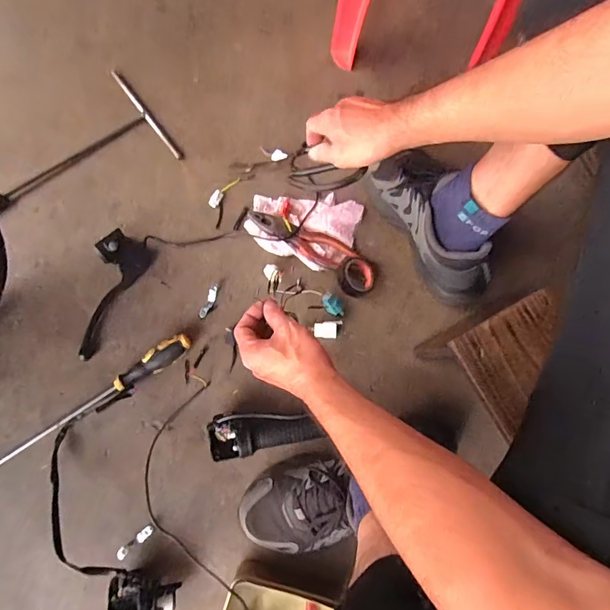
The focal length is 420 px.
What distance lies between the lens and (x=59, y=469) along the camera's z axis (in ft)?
1.775

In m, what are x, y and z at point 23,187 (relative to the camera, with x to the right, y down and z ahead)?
(-0.434, -0.182, 0.649)

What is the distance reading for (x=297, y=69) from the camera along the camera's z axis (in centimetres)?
72.2

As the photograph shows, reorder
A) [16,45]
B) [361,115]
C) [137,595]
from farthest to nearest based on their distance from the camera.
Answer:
[16,45], [137,595], [361,115]

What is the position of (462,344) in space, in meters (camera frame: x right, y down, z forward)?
(0.193, 0.049, 0.518)

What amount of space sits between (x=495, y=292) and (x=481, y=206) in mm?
228

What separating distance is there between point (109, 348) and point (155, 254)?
151mm

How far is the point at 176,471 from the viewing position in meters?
0.562

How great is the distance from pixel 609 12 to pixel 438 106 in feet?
0.445

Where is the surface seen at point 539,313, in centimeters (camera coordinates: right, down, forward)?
(29.2, 1.1, 52.5)

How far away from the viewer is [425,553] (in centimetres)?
24.4

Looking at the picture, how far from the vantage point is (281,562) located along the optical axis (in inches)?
21.71

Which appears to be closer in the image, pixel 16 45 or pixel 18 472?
pixel 18 472

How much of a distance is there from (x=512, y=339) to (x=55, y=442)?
602mm

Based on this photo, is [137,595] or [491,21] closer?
[137,595]

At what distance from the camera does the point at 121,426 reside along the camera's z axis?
0.574 meters

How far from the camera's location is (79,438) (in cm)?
55.9

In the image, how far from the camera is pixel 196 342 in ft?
1.985

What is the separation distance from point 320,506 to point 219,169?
0.513m

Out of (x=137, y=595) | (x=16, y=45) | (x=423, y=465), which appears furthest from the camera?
(x=16, y=45)

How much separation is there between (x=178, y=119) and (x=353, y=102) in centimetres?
35.2

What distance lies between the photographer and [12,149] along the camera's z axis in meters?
0.681

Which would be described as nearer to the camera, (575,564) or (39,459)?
(575,564)
